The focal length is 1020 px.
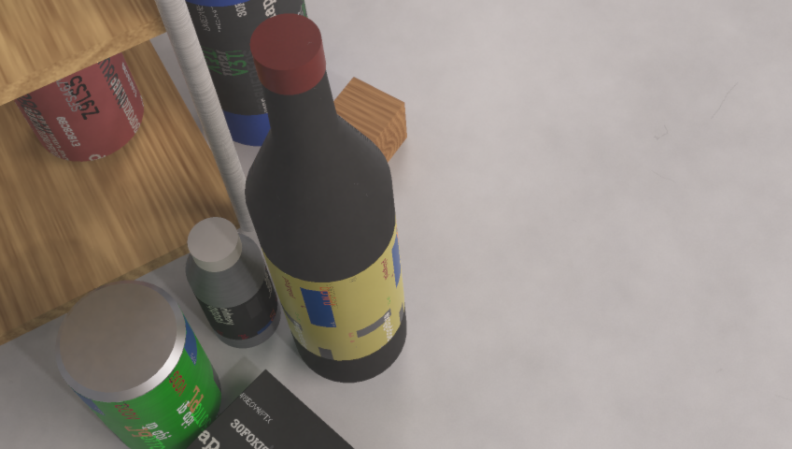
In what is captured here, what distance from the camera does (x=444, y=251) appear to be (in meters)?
0.714

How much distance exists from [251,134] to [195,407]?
0.221 meters

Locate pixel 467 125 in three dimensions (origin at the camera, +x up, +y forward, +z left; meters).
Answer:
(0.073, 0.764, -0.053)

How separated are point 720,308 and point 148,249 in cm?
39.1

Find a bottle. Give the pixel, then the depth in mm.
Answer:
[232,283], 614 mm

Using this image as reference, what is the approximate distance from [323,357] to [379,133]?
0.167m

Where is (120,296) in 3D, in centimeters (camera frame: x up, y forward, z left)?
(-4.1, 58.6, 15.7)

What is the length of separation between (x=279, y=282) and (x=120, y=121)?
0.236 m

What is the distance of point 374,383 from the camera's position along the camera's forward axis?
669 mm

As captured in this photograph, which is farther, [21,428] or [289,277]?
[21,428]

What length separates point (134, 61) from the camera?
0.793 m

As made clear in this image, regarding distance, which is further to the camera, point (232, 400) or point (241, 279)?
point (232, 400)

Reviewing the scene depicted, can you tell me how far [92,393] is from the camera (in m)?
0.560

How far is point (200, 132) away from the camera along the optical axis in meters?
0.757

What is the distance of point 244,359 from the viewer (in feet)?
2.236

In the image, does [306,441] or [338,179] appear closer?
[338,179]

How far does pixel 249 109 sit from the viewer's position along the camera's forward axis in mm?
724

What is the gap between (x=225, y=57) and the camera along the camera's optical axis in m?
0.673
